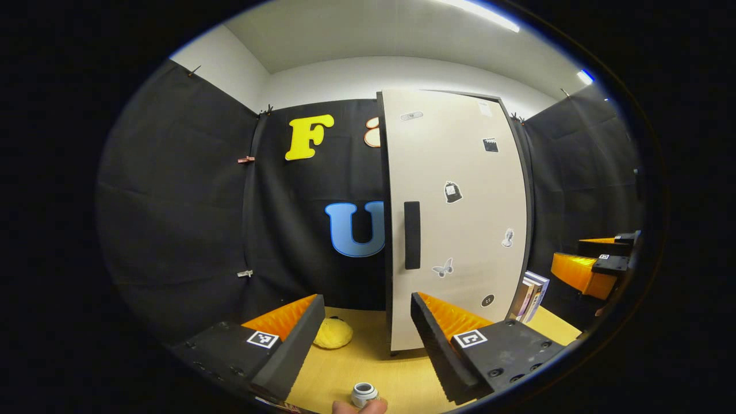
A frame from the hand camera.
<question>the depth at point 366,172 (millimetres)? No need to be exact.</question>
<answer>913 mm</answer>
<question>Estimate, in the real 3D scene, the distance from point 253,272 to point 238,155. (Unit: millimetres) No need to be exact.</question>
<answer>757 mm</answer>
<question>How far does point 458,125 lie from the point of view of this shot (millimetres)? No need to be exact.</question>
<answer>322 mm</answer>
<question>Is point 349,141 or point 480,127 the nearer one?</question>
<answer>Point 480,127</answer>
